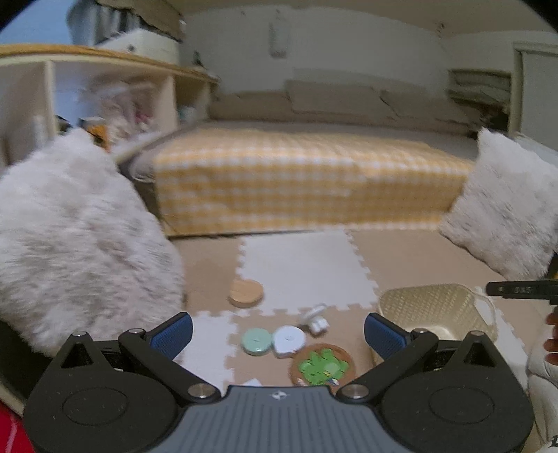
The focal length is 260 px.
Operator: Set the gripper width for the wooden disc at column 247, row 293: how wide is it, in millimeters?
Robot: Approximately 65mm
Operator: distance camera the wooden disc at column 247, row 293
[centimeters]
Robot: Approximately 48.5cm
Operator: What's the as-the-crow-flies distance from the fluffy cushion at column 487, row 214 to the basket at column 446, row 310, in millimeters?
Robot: Approximately 355mm
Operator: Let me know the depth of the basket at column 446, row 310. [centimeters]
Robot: Approximately 38.5cm
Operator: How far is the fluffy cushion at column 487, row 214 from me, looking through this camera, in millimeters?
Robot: Approximately 520mm
